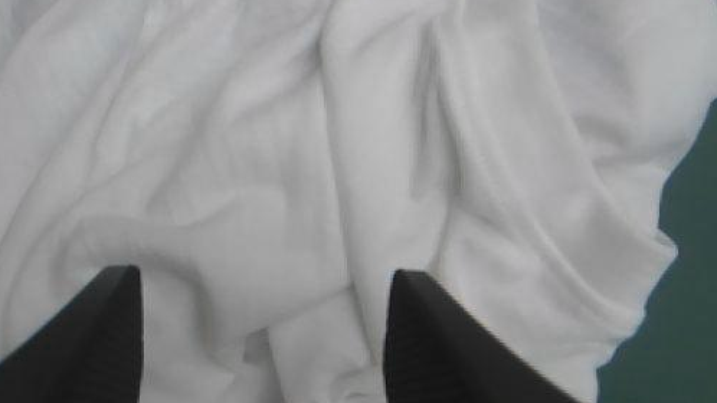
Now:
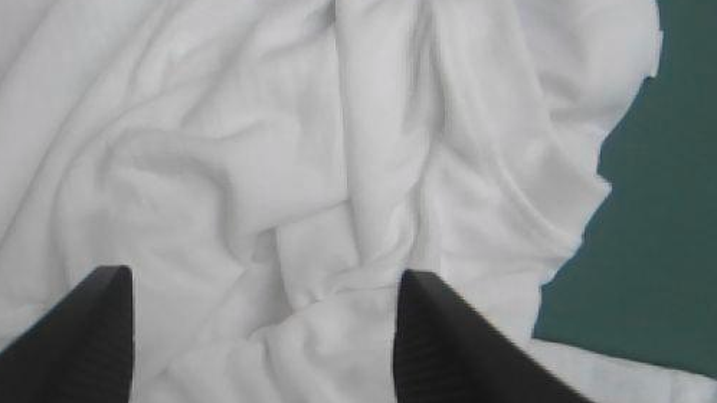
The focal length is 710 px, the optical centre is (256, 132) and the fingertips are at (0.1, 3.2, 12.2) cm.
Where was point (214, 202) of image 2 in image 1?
[188, 303]
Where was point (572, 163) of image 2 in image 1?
[625, 222]
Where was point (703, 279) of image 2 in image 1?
out of view
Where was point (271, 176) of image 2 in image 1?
[256, 263]
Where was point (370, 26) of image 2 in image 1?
[364, 69]
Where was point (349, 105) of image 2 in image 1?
[343, 171]
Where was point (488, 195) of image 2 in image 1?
[525, 266]
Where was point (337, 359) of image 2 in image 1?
out of view
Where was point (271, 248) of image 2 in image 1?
[264, 349]
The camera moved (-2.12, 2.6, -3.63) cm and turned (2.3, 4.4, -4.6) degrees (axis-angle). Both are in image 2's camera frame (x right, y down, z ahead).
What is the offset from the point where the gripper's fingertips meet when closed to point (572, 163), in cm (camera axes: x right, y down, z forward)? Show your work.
In image 1: (625, 222)
Lens distortion: small
Without the rotation = (625, 222) rotated by (-2.3, -4.4, 4.6) degrees = (551, 274)
Disparity in y = 274 - 163 = 111 px
Pixels from centre = 274 - 132 = 142 px
Depth = (focal length * move down - pixels from centre * move ahead) / disparity = (710 * 2.6 - 142 * (-3.63)) / 111 = (1846 - (-515.46)) / 111 = 2361.46 / 111 = 21.3 cm
Right of the camera = (x - centre x) * depth / focal length = (572 - 256) * 21.3 / 710 = 9.5 cm
Down from the camera = (y - centre y) * depth / focal length = (163 - 132) * 21.3 / 710 = 0.9 cm
Offset = (right, down, depth) - fingertips = (9.5, 0.9, 21.3) - (0.1, 3.2, 12.2) = (9.4, -2.3, 9.1) cm
Between the fingers? no
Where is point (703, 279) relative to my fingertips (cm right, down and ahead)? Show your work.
In image 1: out of view, so can't triangulate
Depth ~ 22.5 cm
Right of the camera ~ 14.0 cm
Down from the camera ~ 4.6 cm
Offset = (right, down, depth) - fingertips = (14.0, 4.6, 22.5) - (0.1, 3.2, 12.2) = (13.9, 1.4, 10.3) cm
Between the fingers? no
